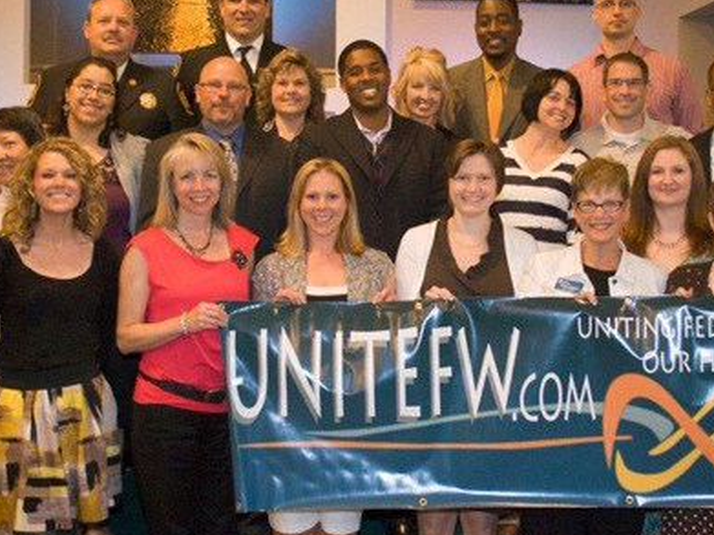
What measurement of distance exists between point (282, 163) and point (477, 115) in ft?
4.35

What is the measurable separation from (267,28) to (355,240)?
606cm

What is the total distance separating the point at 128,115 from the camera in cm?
502

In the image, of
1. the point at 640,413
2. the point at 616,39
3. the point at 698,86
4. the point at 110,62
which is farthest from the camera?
the point at 698,86

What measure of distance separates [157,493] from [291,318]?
67 cm

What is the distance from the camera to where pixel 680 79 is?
18.6 ft

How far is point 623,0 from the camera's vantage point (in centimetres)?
565

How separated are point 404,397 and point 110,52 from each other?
224cm

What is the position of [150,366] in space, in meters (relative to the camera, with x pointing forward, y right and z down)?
(3.78, -0.63, 0.30)

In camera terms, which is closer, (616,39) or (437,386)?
(437,386)

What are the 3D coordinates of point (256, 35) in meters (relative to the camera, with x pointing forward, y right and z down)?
(5.47, -0.44, -1.03)

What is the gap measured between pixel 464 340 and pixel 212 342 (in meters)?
0.78

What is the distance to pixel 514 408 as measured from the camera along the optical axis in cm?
372

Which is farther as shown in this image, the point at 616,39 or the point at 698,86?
the point at 698,86

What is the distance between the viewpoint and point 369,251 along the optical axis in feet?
13.4

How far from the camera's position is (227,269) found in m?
3.87

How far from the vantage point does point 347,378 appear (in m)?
3.75

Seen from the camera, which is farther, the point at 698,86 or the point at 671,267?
the point at 698,86

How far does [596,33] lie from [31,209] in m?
7.09

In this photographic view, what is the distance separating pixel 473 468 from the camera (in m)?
3.72

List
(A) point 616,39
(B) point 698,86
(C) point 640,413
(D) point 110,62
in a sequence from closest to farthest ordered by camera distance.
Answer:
(C) point 640,413 < (D) point 110,62 < (A) point 616,39 < (B) point 698,86

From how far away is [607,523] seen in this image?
12.1ft

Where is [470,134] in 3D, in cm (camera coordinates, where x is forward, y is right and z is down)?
(556, 51, -60)
